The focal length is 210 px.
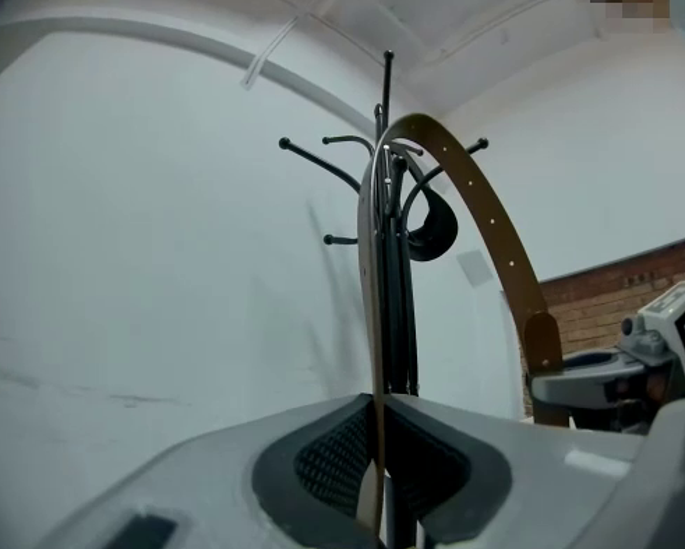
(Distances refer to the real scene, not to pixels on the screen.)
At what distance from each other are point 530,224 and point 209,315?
1540mm

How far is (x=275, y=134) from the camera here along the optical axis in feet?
2.10

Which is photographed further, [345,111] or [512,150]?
[512,150]

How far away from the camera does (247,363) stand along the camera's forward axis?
414mm

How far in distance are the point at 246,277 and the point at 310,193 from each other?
335mm

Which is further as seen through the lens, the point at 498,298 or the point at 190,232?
the point at 498,298

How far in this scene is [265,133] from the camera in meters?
0.62

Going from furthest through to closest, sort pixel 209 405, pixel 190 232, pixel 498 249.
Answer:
1. pixel 190 232
2. pixel 209 405
3. pixel 498 249

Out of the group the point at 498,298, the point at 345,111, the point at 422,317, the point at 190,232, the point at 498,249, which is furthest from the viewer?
the point at 498,298

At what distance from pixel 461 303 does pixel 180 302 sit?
1148 millimetres

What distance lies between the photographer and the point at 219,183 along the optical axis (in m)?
0.50

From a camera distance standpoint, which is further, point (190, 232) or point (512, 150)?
point (512, 150)

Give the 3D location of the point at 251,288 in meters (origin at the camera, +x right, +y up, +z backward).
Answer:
(-0.207, -0.030, -0.471)

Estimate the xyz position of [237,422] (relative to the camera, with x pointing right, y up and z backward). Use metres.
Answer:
(-0.225, -0.296, -0.360)

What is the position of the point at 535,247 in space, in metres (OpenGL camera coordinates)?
(1.090, 0.178, -0.914)

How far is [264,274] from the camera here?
0.50m

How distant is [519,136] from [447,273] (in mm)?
1256

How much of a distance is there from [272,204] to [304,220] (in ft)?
0.32

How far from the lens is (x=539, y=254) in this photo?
88.9 cm

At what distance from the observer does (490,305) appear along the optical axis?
102.7 centimetres

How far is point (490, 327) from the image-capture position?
0.99 meters

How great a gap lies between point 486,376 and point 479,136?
1785 mm

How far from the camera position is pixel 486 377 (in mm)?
922
